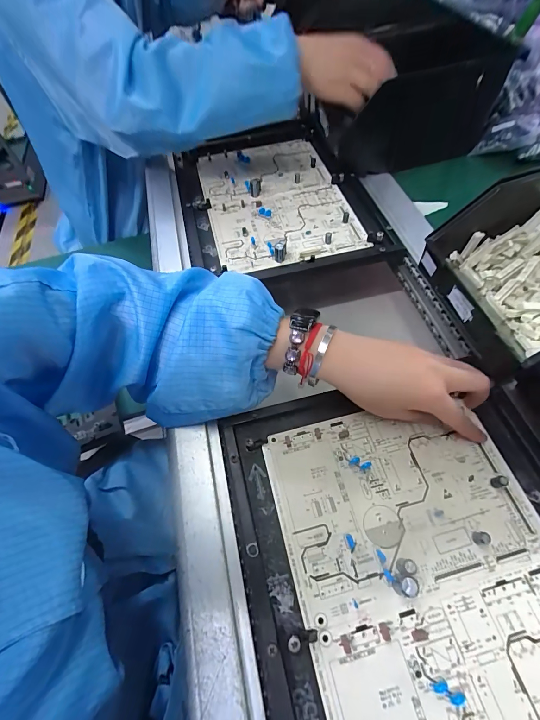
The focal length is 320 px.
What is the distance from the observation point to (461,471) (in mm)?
276

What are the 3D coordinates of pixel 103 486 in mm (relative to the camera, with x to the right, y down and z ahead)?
(-223, 170, 434)

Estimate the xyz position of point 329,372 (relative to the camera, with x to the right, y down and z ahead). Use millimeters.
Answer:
(48, 10, 260)

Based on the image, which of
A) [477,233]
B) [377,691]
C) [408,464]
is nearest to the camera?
[377,691]

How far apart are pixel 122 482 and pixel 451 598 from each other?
0.395 m

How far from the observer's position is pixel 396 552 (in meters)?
0.247

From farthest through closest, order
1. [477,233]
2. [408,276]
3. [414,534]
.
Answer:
[408,276], [477,233], [414,534]

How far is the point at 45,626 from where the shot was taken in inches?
7.18

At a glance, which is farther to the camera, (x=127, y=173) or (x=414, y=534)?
(x=127, y=173)

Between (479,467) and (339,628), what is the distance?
17.0cm

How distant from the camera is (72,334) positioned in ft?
0.831

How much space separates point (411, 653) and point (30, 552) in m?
0.256

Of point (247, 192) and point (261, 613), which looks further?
point (247, 192)

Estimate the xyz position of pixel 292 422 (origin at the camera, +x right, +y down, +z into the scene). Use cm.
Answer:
(2.2, 5.8, 30.3)

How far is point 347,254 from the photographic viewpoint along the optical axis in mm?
419

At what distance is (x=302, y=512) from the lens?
26.4 centimetres

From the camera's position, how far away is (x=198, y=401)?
26.9 cm

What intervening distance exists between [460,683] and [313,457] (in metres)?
0.168

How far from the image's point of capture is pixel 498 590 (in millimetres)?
233

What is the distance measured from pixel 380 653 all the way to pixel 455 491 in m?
0.129

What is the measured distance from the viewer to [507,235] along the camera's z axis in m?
0.322

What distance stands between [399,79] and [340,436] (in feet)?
1.368

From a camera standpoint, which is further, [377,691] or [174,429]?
[174,429]
